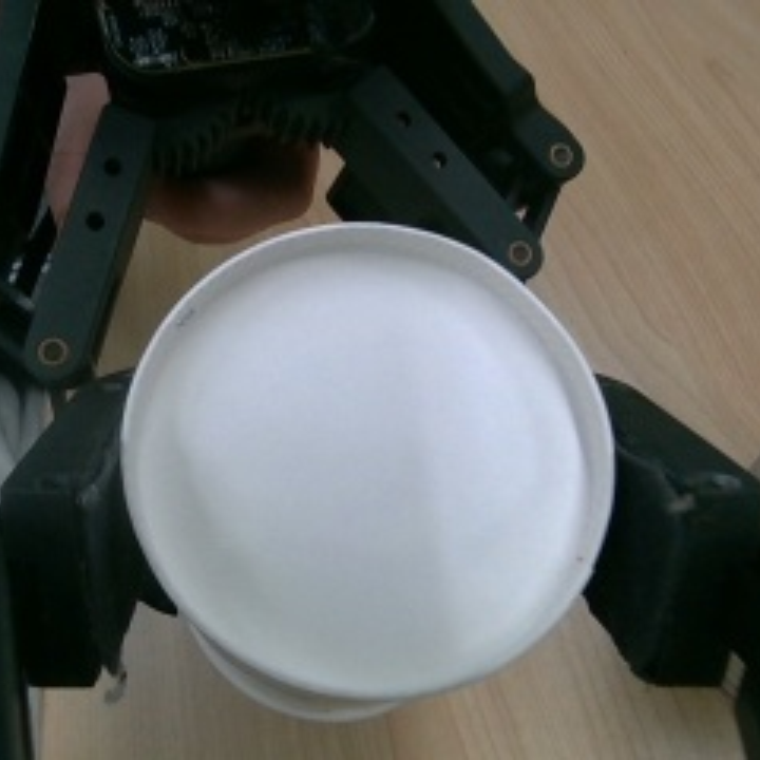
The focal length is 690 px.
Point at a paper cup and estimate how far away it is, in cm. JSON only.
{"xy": [365, 432], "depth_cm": 8.1}
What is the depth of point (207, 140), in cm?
12.9
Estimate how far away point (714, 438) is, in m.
0.240
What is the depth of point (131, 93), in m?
0.120
